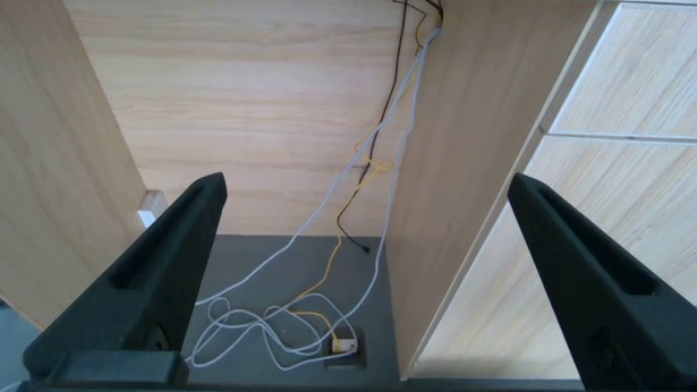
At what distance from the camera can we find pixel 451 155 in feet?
2.150

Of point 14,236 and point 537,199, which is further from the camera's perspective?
point 14,236

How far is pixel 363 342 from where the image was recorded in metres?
1.032

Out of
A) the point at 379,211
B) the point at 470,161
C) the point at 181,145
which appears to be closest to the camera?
the point at 470,161

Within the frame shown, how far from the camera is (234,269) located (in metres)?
1.141

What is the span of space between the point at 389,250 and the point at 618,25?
0.891 meters

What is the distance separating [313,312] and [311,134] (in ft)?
1.610

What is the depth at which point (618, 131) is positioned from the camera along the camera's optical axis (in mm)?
398

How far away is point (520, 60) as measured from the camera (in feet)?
1.454

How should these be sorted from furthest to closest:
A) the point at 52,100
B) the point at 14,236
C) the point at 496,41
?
the point at 52,100
the point at 14,236
the point at 496,41

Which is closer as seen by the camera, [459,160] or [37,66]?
[459,160]

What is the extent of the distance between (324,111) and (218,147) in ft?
0.978

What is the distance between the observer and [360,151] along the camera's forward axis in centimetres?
99.7

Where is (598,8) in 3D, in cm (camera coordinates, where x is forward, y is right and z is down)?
(32.3, 20.7, -15.5)

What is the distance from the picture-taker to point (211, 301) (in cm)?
107.6

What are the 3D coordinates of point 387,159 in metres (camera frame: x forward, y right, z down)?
(1.018, 0.102, -0.095)

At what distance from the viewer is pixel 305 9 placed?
76.0cm

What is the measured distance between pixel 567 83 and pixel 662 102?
96 millimetres

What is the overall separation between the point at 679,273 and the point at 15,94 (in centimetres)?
109.9

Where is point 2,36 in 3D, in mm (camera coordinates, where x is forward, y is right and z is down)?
(615, -554, -256)

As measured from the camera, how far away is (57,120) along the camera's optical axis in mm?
731

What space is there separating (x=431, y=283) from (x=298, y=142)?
18.99 inches

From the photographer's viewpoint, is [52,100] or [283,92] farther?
[283,92]
